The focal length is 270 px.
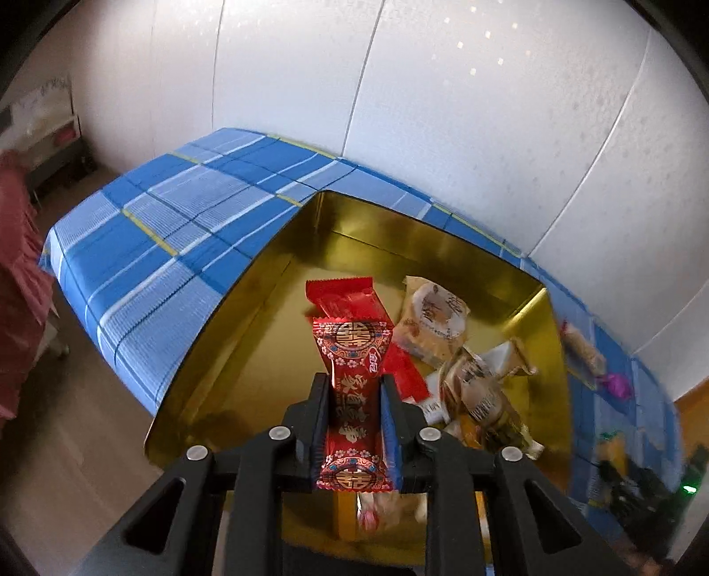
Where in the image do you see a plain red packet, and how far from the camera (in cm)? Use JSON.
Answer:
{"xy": [349, 297], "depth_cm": 21.8}

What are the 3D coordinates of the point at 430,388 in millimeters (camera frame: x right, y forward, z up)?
(59, 196, -60)

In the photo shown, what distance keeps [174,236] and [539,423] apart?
411 millimetres

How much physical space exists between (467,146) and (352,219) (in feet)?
0.801

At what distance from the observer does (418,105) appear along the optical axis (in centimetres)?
32.5

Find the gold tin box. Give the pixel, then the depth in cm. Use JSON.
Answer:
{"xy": [265, 283], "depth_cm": 21.5}

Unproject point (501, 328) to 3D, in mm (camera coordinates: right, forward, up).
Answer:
(164, 269, -21)

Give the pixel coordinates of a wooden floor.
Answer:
[66,443]

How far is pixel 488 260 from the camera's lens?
0.851ft

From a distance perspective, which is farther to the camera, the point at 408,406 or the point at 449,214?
the point at 449,214

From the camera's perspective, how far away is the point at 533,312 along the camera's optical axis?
0.260 metres

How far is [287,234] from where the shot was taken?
0.220m

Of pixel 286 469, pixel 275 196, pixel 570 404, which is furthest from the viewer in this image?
pixel 275 196

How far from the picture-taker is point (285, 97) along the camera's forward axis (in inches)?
15.56

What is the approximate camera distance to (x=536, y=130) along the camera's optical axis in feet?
0.864

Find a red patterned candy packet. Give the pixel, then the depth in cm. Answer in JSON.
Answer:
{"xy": [352, 377], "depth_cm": 10.7}

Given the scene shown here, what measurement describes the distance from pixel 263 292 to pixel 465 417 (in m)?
0.178

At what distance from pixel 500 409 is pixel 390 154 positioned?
0.416 m

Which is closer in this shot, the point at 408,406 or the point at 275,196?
the point at 408,406

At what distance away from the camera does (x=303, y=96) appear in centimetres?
38.3

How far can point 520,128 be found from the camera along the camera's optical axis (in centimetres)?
27.4
